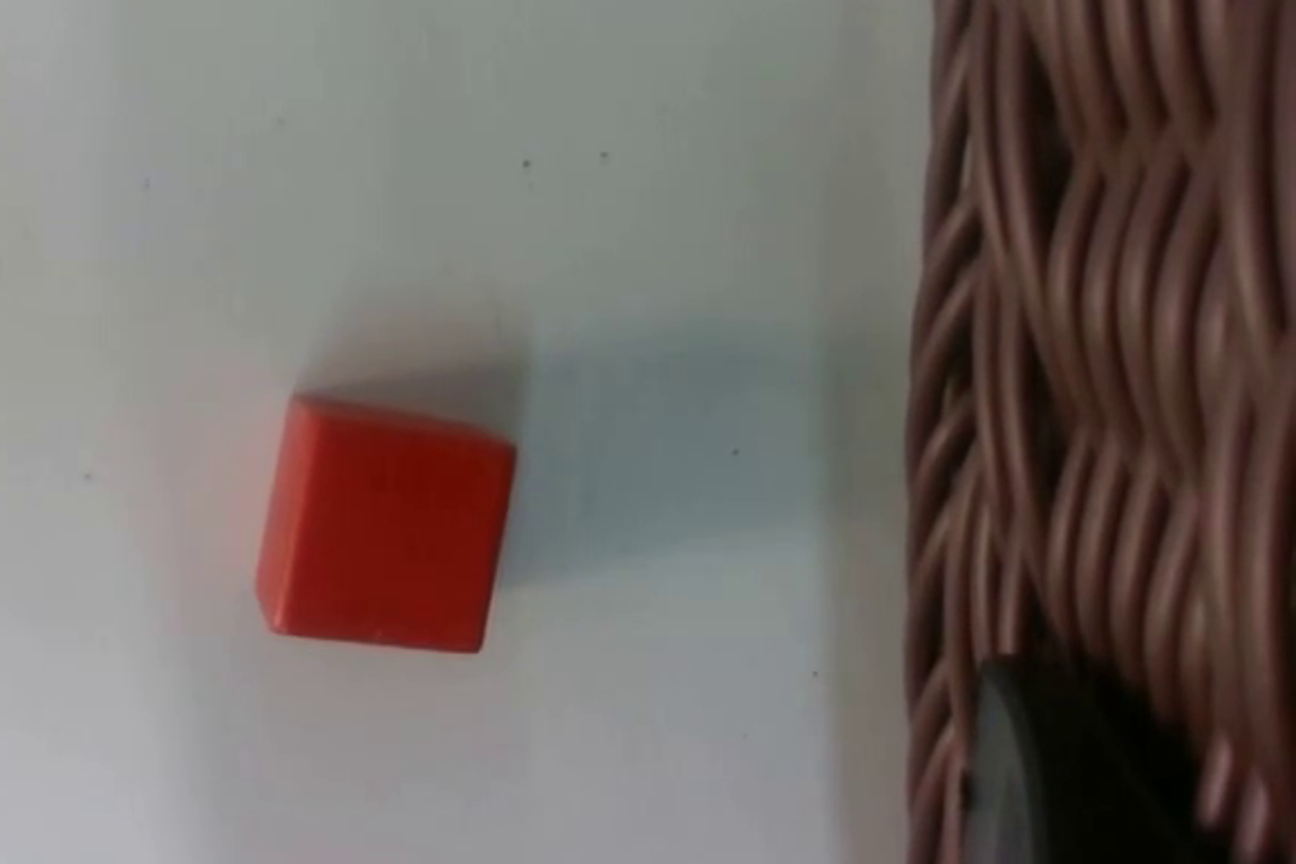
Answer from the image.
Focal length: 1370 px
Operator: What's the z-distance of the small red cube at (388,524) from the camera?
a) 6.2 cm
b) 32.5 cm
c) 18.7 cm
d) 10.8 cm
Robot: c) 18.7 cm
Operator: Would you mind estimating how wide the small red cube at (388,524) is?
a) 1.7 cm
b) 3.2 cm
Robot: b) 3.2 cm
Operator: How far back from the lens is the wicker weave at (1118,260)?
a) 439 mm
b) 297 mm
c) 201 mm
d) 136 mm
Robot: d) 136 mm
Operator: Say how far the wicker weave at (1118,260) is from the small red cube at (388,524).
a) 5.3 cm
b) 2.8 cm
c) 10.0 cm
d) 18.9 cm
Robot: c) 10.0 cm
